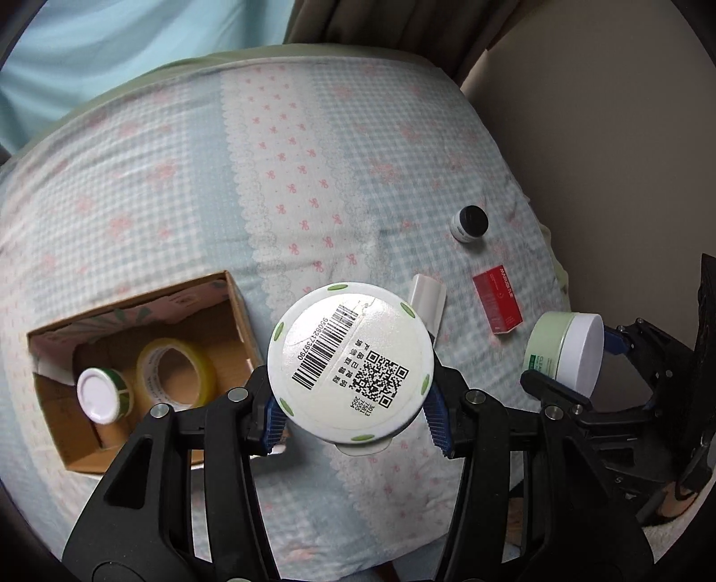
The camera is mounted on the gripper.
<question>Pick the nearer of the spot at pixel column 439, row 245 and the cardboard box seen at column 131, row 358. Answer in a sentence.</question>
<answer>The cardboard box seen at column 131, row 358 is closest.</answer>
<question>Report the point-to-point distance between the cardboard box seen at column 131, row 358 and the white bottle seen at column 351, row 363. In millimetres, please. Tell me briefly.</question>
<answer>Around 350 mm.</answer>
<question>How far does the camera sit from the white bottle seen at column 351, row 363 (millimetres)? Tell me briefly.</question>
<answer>Around 83 mm.</answer>
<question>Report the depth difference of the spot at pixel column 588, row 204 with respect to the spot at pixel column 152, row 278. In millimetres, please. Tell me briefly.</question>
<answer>About 215 mm further away.</answer>
